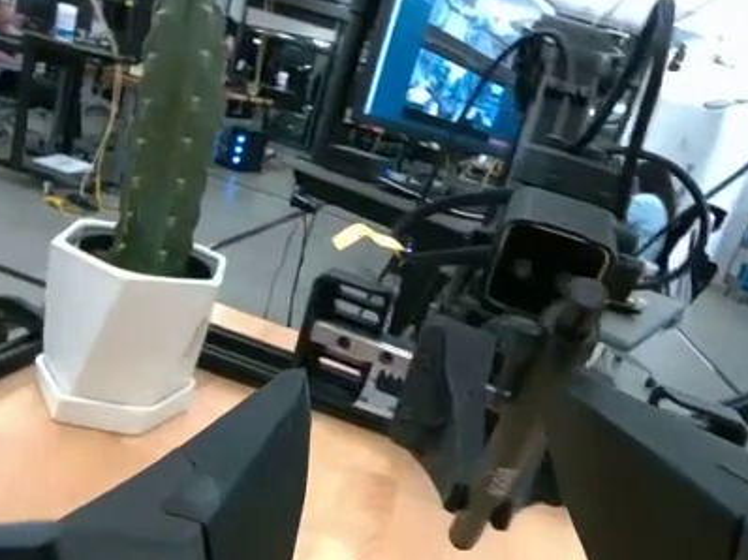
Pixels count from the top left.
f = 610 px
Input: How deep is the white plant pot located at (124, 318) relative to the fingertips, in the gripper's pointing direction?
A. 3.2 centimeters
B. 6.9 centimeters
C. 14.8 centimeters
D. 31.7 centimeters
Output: D
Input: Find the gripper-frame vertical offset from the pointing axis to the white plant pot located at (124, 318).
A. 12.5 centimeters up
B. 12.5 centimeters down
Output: B
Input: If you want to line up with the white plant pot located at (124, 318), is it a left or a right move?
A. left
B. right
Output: A
